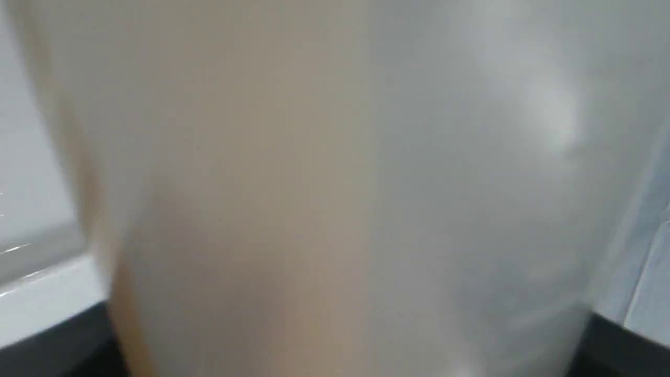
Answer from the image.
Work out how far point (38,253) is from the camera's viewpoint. about 24.8 cm
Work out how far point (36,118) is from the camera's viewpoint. about 22.8 cm
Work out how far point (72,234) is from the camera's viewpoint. about 26.3 cm
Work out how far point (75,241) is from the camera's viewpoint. about 26.6 cm
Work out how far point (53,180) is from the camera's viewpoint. about 24.4 cm
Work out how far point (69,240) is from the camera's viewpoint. about 26.3 cm
